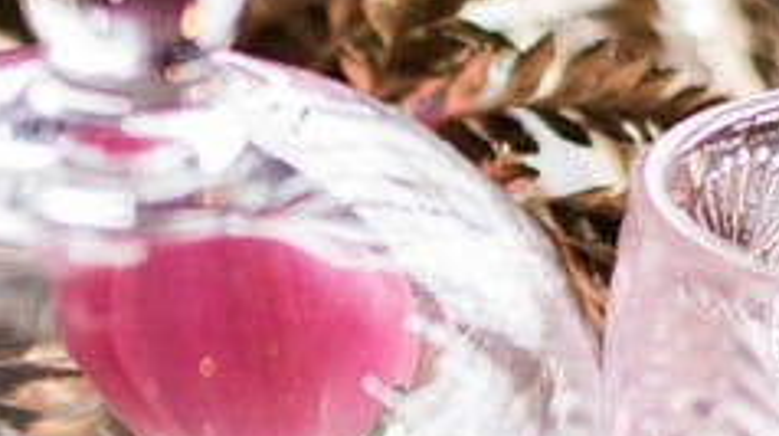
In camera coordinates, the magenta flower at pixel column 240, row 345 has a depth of 65 cm.
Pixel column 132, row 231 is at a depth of 65 cm.
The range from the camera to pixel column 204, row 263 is 65 cm.
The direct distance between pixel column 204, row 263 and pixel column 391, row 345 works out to 3 cm.
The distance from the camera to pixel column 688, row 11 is 76 cm.
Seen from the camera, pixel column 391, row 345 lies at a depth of 67 cm.
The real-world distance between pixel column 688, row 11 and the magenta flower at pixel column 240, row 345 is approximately 14 cm.
